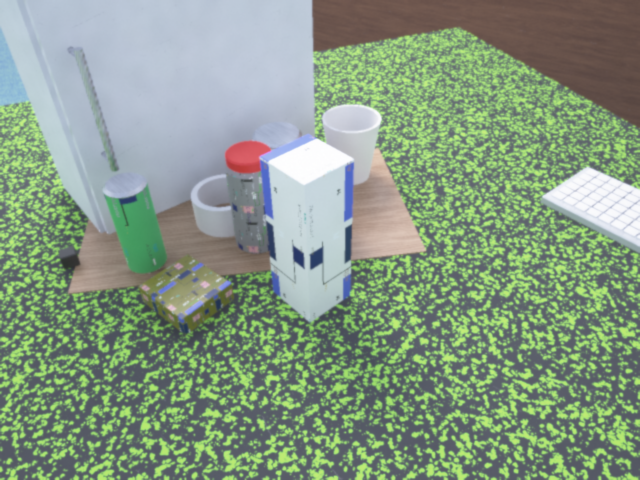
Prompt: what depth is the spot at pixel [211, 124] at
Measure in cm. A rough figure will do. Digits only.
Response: 81

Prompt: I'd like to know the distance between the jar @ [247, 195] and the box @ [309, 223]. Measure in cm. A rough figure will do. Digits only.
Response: 15

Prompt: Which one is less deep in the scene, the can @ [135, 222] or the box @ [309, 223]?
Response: box

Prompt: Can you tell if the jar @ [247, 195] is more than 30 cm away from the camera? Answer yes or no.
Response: yes

